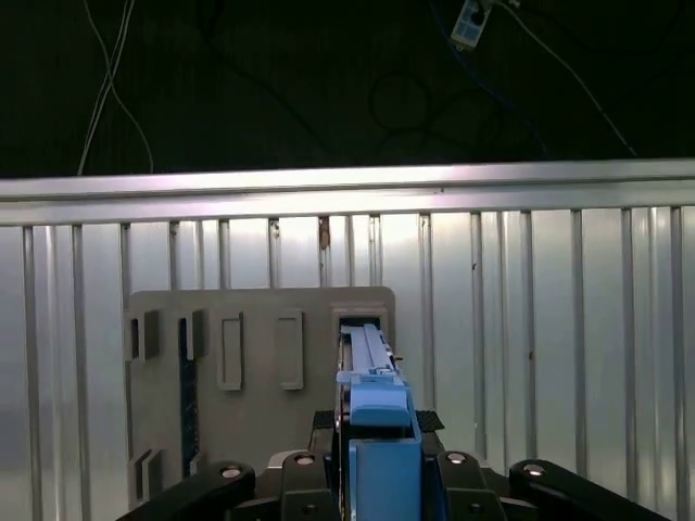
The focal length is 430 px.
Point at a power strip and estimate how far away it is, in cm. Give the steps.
Position in the image: (469, 21)
Edges: (458, 18), (483, 29)
Size in the image = √((483 − 458)² + (29 − 18)²) = 27 px
Physical size ≈ 7.2 cm
Distance from the camera = focal length × physical size / size in the image = 430 × 7.2 / 27 = 114.7 cm
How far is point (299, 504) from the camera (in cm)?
9.0
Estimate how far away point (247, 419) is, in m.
0.333
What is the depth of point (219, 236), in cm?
34.5
